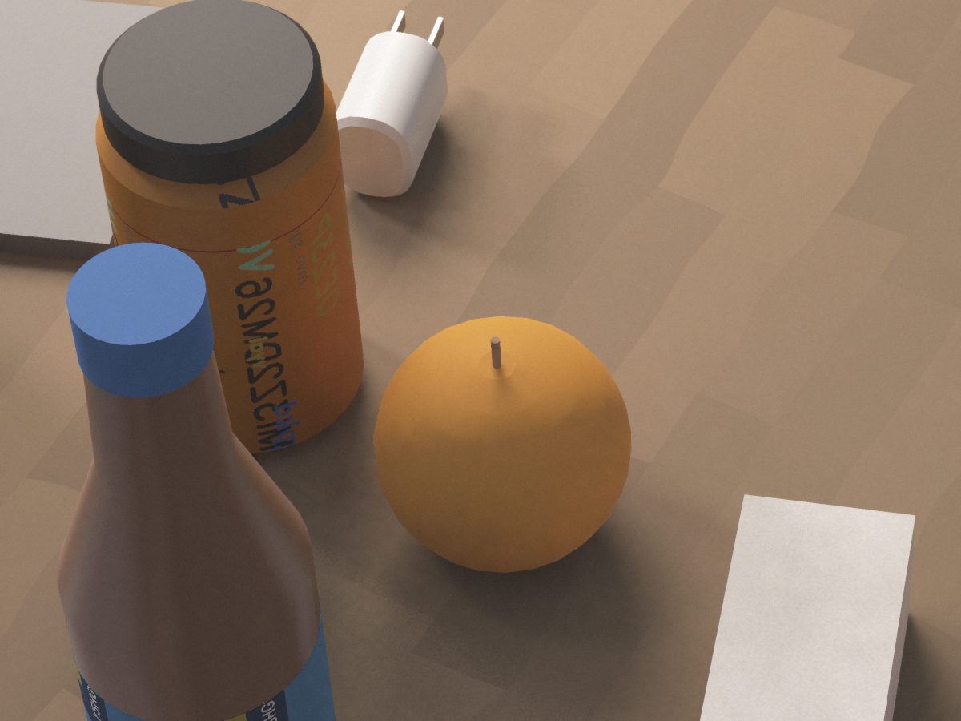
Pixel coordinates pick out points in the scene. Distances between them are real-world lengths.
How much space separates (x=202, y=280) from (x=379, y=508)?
0.865 ft

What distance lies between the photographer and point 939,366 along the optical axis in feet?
3.410

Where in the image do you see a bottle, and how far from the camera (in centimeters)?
[178, 520], 78.9 centimeters

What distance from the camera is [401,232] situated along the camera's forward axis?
42.78 inches

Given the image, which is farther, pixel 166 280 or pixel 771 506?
pixel 771 506

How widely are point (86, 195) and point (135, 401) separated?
1.112ft

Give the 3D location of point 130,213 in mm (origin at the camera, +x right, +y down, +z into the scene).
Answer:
(-95, -40, 961)

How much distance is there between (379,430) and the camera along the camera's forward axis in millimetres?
973

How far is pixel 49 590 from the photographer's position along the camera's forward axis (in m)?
1.000

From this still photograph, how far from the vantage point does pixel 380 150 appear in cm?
107.8

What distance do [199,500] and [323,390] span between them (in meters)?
0.229

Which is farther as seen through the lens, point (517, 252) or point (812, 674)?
point (517, 252)

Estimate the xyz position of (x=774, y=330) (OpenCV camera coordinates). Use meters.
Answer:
(0.088, -0.009, 1.052)

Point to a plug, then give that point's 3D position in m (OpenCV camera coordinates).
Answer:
(391, 110), at (-0.027, -0.076, 1.076)

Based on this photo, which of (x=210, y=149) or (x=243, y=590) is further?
(x=210, y=149)

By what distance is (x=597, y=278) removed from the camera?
1.070m

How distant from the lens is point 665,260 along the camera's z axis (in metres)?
1.073

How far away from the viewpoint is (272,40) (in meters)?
0.960

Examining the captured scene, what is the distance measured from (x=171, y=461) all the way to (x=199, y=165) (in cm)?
17.8
